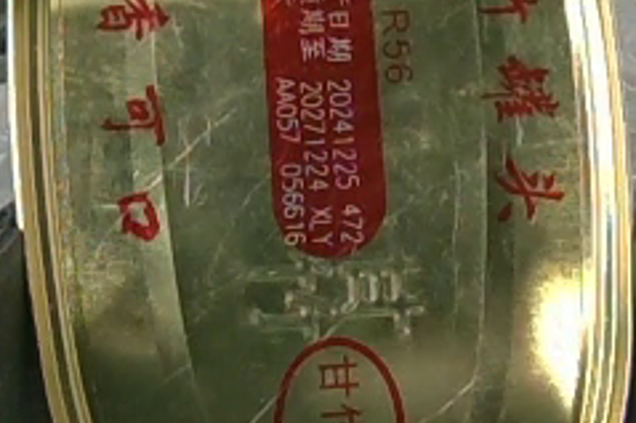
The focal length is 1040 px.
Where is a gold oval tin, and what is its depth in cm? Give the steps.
Position in the image: (325, 176)
Edges: (17, 131), (612, 65)
Size in the image = sqrt((612 - 17)**2 + (131 - 65)**2) = 599 px
Actual size ~ 7.2 cm
Distance = focal length * actual size / size in the image = 1040 * 7.2 / 599 = 12.5 cm
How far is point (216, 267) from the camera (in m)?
0.12
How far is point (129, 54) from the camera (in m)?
0.13
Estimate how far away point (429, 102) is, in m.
0.13
